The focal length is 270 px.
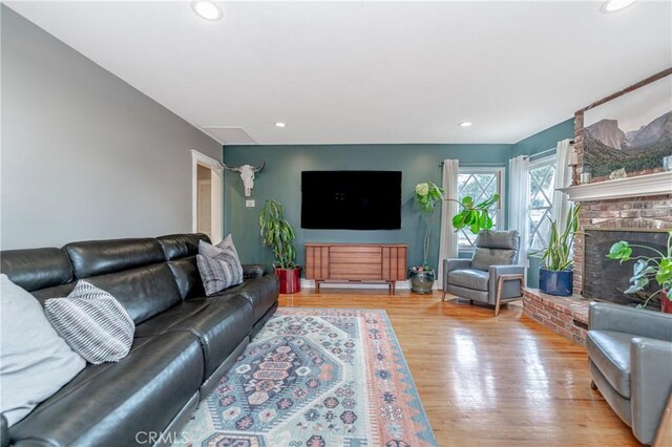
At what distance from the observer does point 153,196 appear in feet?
9.53

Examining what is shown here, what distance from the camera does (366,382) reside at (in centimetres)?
188

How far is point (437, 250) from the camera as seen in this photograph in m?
4.53

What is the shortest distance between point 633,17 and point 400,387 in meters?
2.74

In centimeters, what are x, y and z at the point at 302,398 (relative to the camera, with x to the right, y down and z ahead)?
(-21, 110, 171)

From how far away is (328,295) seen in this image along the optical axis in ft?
13.4

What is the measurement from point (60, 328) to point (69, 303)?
114mm

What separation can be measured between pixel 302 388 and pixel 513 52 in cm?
279

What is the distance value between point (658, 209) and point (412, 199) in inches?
106

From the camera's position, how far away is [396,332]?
2740mm

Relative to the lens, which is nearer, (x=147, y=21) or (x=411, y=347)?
(x=147, y=21)

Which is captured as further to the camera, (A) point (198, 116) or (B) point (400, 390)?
(A) point (198, 116)

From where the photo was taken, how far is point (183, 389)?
1338 mm

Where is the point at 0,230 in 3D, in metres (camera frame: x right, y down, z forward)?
(-1.93, 0.04, 1.57)

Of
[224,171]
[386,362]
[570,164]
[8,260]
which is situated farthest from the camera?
[224,171]

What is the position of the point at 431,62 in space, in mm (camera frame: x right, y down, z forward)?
(731, -1240, 2092)

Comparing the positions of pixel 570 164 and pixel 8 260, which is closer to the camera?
pixel 8 260

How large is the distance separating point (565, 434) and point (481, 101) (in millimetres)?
2757

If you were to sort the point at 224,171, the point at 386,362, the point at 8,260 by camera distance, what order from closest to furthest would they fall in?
1. the point at 8,260
2. the point at 386,362
3. the point at 224,171

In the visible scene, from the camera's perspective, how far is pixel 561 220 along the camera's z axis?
3.31 metres

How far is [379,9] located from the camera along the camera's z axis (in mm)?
1579

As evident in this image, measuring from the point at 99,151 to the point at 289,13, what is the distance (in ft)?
6.18

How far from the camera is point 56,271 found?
1.54 meters
